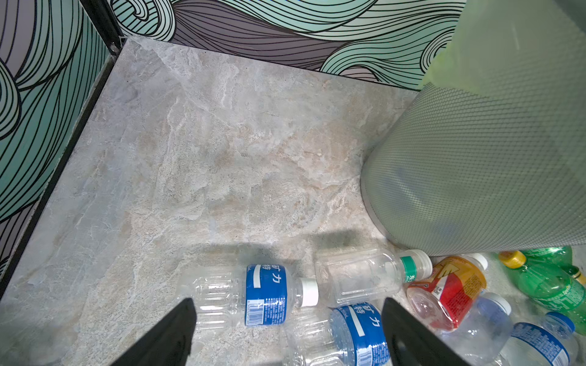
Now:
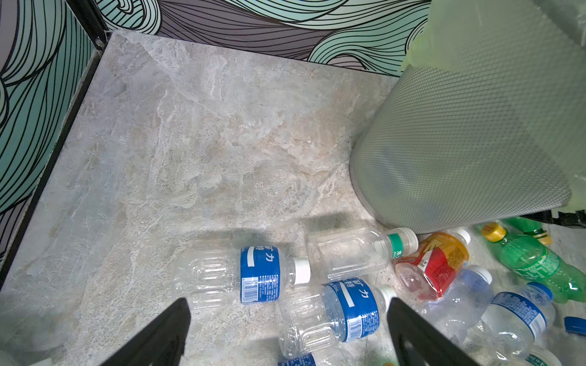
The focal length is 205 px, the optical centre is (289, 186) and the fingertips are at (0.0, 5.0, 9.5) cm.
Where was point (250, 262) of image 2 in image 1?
[256, 283]
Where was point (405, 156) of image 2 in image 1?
[421, 178]
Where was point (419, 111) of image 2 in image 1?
[440, 133]
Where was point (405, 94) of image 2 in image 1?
[424, 113]
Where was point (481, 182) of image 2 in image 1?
[504, 209]
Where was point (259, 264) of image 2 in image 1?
[266, 285]
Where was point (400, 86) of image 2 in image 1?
[419, 104]
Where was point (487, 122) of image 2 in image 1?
[519, 152]
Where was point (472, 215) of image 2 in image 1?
[493, 242]
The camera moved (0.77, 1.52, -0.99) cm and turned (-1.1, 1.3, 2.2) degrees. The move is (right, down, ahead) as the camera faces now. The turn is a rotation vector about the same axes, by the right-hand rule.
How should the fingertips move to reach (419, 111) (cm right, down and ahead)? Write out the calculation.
In image 1: (440, 133)
Lens distortion: small
Corrected for the turn = (440, 133) rotated by (1.1, -1.3, -2.2) degrees = (432, 124)
Disparity in x = 432 - 419 = 13 px
Pixels from centre = 432 - 289 = 143 px
Depth = (focal length * move right - pixels from centre * move ahead) / disparity = (205 * 0.77 - 143 * (-0.99)) / 13 = (157.85 - (-141.57)) / 13 = 299.42 / 13 = 23.0 cm
Right of the camera: about 14.6 cm
Down from the camera: about -7.9 cm
From the fingertips = (right, down, depth) - fingertips = (14.6, -7.9, 23.0) - (0.0, 5.0, 9.5) = (14.6, -12.9, 13.5) cm
Would closing now pinch that exact spot? no
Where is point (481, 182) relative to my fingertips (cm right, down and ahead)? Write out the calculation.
In image 1: (504, 209)
Lens distortion: small
Corrected for the turn = (504, 209) rotated by (1.1, -1.3, -2.2) degrees = (495, 197)
Disparity in y = 197 - 182 = 15 px
Pixels from centre = 197 - 186 = 11 px
Depth = (focal length * move down - pixels from centre * move ahead) / disparity = (205 * 1.52 - 11 * (-0.99)) / 15 = (311.6 - (-10.89)) / 15 = 322.49 / 15 = 21.5 cm
Right of the camera = (x - centre x) * depth / focal length = (481 - 289) * 21.5 / 205 = 20.1 cm
Down from the camera = (y - centre y) * depth / focal length = (182 - 186) * 21.5 / 205 = -0.4 cm
From the fingertips = (right, down, depth) - fingertips = (20.1, -0.4, 21.5) - (0.0, 5.0, 9.5) = (20.1, -5.4, 12.0) cm
Would closing now pinch that exact spot? no
